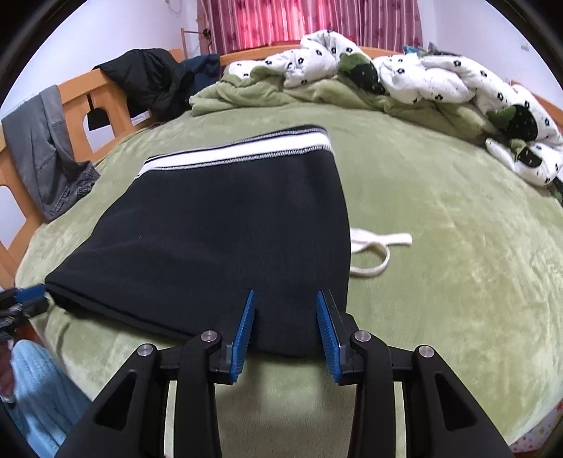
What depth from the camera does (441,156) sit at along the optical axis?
1.181ft

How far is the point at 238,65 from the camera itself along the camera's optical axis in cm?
75.5

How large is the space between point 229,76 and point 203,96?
0.14m

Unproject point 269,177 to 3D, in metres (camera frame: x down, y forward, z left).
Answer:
(-0.062, 0.207, 0.016)

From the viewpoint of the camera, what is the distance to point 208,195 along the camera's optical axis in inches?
8.25

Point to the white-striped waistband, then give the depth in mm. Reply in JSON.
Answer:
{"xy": [239, 150], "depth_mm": 248}

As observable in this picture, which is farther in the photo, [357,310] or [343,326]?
[357,310]

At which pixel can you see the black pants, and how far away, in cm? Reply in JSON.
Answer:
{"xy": [211, 240], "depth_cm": 17.3}

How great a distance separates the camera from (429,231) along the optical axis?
0.21 m

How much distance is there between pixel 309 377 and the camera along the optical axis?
0.13m

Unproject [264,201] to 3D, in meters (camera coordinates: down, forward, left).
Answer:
(-0.034, 0.190, 0.018)

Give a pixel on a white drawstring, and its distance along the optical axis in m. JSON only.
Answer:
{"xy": [365, 236], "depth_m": 0.212}

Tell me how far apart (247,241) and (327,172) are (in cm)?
10.0

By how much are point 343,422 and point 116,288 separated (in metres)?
0.20

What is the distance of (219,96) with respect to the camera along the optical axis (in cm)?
70.6

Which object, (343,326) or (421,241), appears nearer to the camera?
(343,326)

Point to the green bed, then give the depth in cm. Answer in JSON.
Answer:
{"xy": [440, 247], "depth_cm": 19.6}

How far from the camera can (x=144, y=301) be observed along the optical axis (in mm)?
133

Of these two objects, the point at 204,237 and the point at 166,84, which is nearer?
the point at 204,237

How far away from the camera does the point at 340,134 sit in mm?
426

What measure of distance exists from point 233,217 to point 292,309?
9.6cm
